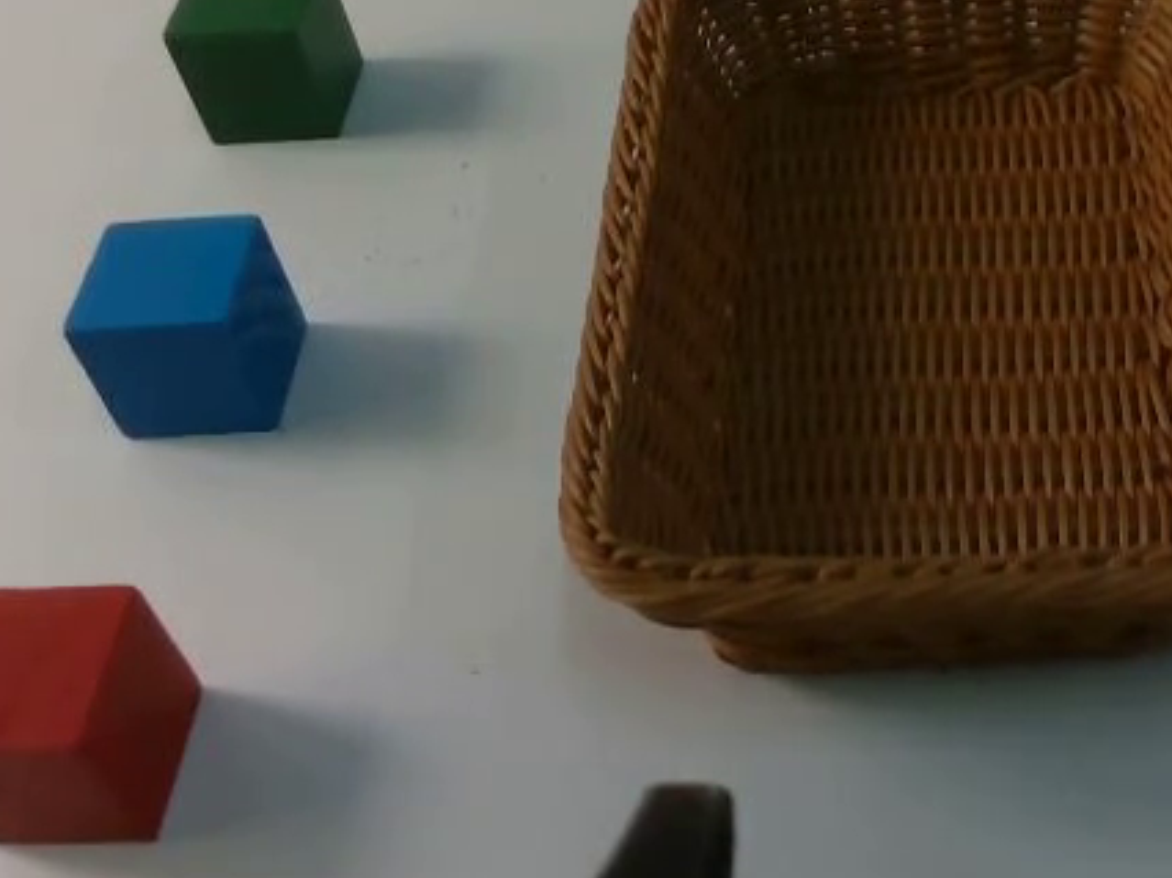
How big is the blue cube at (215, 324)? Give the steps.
True size ~ 7.8 cm
Endpoints: (64, 335), (306, 319)
Size in pixels = sqrt((306 - 64)**2 + (335 - 319)**2) = 243 px
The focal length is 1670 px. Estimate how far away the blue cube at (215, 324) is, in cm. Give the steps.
Distance = focal length * true size / size in pixels = 1670 * 7.8 / 243 = 53.6 cm
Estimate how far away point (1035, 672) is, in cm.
45.6
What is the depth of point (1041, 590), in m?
0.399
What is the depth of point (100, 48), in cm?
69.5
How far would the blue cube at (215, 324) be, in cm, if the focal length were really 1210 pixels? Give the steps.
Distance = focal length * true size / size in pixels = 1210 * 7.8 / 243 = 38.8 cm
